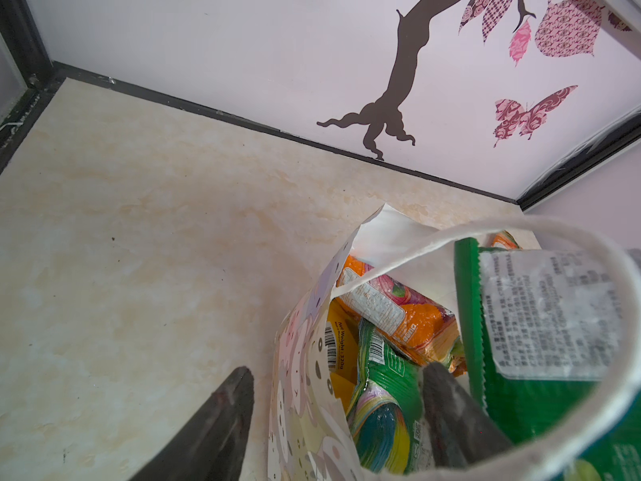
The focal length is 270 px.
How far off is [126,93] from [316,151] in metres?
0.348

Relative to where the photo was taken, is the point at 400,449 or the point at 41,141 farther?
the point at 41,141

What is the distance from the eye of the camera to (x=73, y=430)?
272mm

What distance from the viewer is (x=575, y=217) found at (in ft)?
2.365

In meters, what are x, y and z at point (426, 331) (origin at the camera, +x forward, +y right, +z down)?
(0.211, 0.085, 0.067)

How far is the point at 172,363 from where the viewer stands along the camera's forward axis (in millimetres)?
320

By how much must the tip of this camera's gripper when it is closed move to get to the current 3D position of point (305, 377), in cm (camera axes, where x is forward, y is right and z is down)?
(4.7, -1.3, 2.0)

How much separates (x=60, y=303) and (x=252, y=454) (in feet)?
0.857

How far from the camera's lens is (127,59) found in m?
0.462

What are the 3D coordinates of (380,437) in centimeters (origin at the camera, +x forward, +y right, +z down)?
(19.6, 4.4, 13.3)

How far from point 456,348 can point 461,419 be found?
159 mm

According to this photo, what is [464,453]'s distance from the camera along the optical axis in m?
0.067

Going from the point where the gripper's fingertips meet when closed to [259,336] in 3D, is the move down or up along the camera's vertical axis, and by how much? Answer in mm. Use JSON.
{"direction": "down", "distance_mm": 71}

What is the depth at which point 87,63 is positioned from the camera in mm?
464

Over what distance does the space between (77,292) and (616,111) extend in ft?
3.629

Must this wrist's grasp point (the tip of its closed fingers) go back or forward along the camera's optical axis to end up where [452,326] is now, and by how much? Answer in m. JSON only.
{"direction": "forward", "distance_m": 0.115}

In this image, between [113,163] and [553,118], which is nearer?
[113,163]

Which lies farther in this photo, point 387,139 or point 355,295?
point 387,139

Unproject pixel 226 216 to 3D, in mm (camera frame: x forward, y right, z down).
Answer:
(431, -145, -36)

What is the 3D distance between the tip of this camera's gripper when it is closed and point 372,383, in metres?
0.134

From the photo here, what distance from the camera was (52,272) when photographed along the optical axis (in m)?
0.321

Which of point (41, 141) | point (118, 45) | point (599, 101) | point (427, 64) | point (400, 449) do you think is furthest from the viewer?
point (599, 101)

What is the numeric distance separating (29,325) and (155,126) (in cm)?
30.8

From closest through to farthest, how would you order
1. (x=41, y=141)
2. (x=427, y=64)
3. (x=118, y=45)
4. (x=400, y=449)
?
1. (x=400, y=449)
2. (x=41, y=141)
3. (x=118, y=45)
4. (x=427, y=64)

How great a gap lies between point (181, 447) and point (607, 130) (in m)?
1.016

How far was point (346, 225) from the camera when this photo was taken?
0.512 meters

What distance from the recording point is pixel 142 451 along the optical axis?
0.919ft
